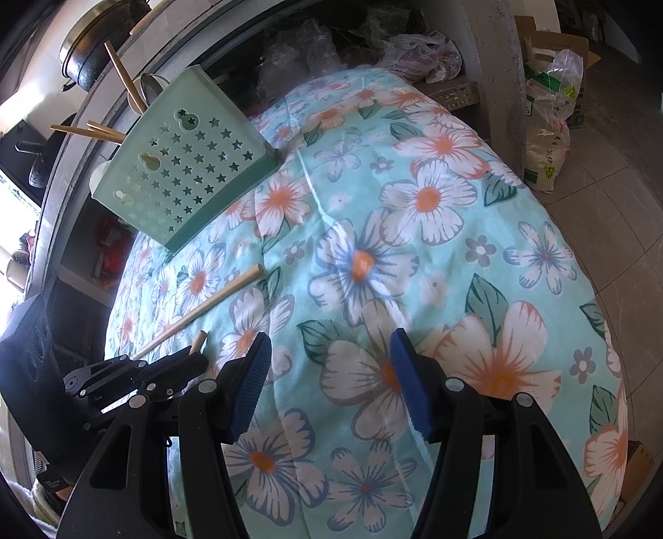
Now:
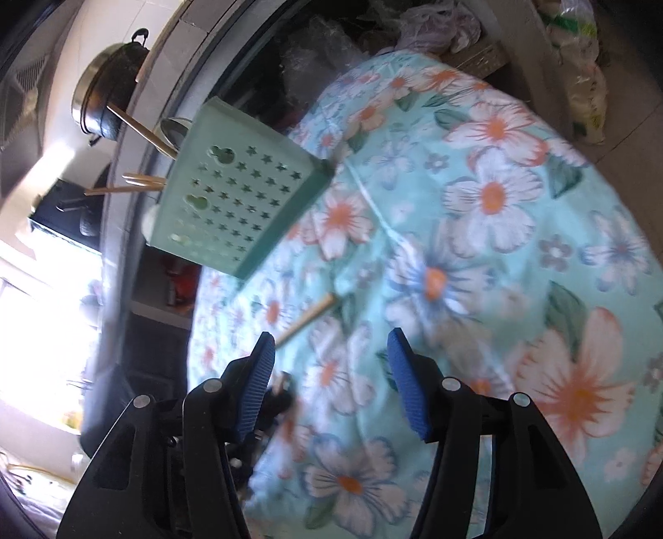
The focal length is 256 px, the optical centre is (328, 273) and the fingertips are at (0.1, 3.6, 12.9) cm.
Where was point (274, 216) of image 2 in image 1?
[217, 191]
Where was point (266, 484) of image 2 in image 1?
[176, 461]
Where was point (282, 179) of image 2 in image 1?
[235, 157]
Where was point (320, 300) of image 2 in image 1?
[246, 272]
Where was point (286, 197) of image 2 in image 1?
[233, 175]
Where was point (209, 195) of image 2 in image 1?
[163, 157]
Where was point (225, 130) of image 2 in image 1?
[197, 97]
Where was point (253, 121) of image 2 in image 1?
[224, 96]
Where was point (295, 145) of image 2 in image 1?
[255, 129]
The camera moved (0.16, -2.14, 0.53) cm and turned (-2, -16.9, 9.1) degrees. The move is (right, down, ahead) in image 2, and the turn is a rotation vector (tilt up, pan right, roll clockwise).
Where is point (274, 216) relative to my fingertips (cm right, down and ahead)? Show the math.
In image 1: (217, 191)
Lens distortion: too large to triangulate
Depth by eye ≈ 25.9 cm
Right of the camera ≈ -5.7 cm
Down from the camera ≈ -6.0 cm
Offset = (right, down, depth) - fingertips = (-5.7, -6.0, 25.9) - (0.1, 3.6, 12.9) = (-5.8, -9.6, 13.0) cm
Between the fingers? no
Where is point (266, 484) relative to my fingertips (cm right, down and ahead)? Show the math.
In image 1: (176, 461)
Lens distortion: large, but it has little effect on this depth
Without the rotation = (176, 461) rotated by (2, 16.9, -9.1) degrees = (293, 443)
Parallax in y = 443 - 484 = -41 px
Pixels from centre = 443 - 273 = 170 px
Depth = (focal length * move down - pixels from centre * move ahead) / parallax = (256 * (-2.14) - 170 * 0.53) / (-41) = (-547.84 - 90.1) / (-41) = -637.94 / (-41) = 15.6 cm
Right of the camera ≈ -5.2 cm
Down from the camera ≈ 17.7 cm
Offset = (right, down, depth) - fingertips = (-5.2, 17.7, 15.6) - (0.1, 3.6, 12.9) = (-5.3, 14.1, 2.7) cm
Between the fingers? no
